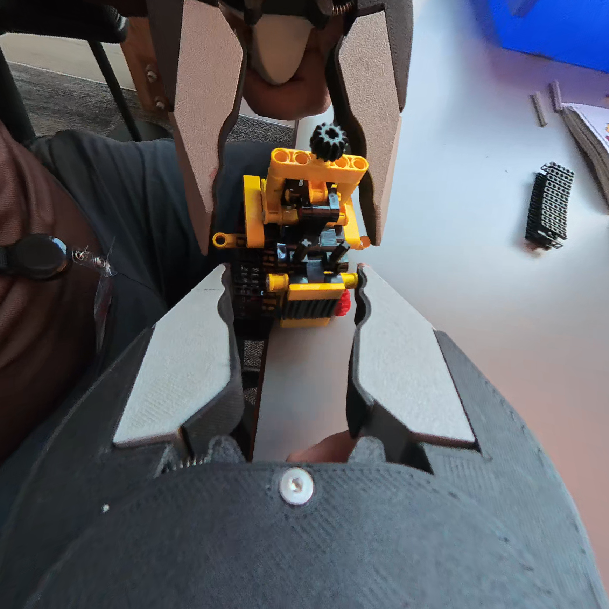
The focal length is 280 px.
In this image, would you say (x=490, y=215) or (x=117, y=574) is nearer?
(x=117, y=574)

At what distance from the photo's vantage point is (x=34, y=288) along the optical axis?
0.632 ft

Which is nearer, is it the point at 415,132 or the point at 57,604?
the point at 57,604

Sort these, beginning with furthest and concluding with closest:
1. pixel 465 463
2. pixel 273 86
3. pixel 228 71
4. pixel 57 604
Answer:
pixel 273 86, pixel 228 71, pixel 465 463, pixel 57 604

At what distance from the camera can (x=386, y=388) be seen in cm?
7.4

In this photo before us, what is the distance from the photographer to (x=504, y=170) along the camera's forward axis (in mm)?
231

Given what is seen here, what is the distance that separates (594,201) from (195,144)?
0.32m

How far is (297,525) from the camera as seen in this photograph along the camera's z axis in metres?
0.05

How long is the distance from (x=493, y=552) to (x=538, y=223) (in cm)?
23.7

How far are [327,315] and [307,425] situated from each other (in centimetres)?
5.8

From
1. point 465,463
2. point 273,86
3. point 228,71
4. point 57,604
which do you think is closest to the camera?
point 57,604

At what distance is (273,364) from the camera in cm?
15.1

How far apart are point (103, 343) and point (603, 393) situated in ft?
1.23

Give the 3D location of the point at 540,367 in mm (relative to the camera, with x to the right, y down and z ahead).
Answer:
(149, 39, 186)

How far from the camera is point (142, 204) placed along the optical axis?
1.036 ft

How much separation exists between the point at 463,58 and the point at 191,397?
36.8 centimetres

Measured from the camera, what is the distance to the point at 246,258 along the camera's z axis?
0.14 m

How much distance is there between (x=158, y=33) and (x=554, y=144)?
12.59 inches

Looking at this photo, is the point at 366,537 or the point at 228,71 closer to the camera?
the point at 366,537

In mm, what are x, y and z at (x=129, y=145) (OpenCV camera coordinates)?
(-211, -191, 323)

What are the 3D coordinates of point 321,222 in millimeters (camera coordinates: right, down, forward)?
(7, -34, 115)

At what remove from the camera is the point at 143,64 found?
846 mm

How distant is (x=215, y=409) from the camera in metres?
0.07
